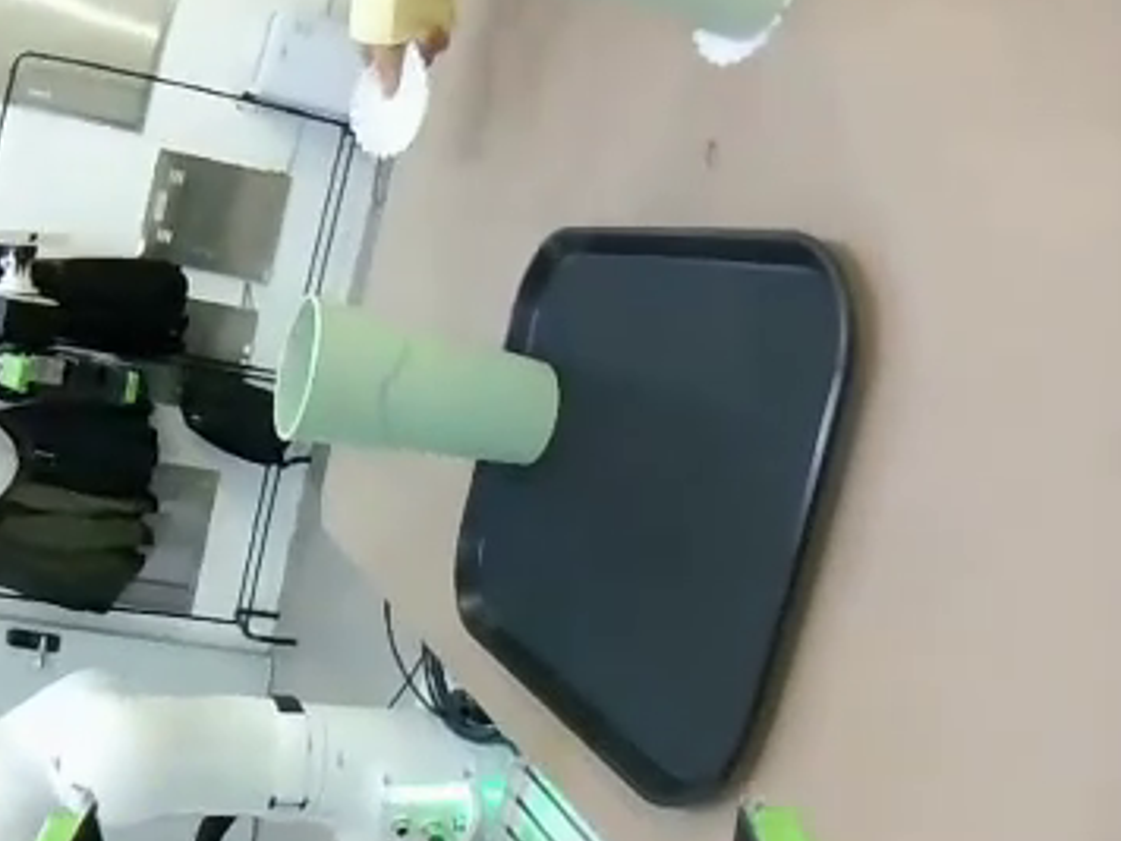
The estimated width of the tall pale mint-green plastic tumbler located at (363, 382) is 7 centimetres.
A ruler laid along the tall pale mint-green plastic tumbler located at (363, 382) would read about 17 centimetres.
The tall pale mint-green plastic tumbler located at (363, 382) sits 63 centimetres from the camera.
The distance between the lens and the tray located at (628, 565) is 58 centimetres.
